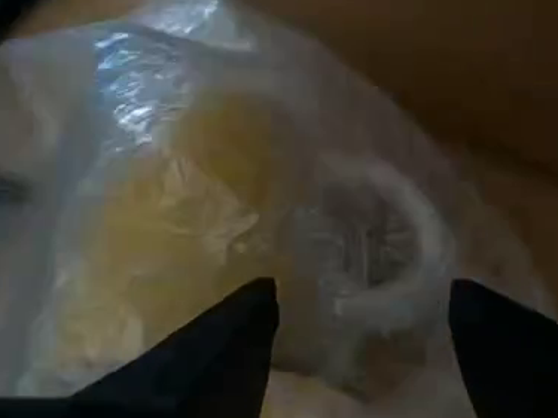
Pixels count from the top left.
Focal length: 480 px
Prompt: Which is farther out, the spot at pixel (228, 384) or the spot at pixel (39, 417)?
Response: the spot at pixel (228, 384)

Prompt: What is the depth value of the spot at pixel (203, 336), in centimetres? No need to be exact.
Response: 7 cm

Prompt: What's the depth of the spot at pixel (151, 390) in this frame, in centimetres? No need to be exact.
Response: 6 cm

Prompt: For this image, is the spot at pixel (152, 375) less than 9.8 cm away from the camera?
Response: yes

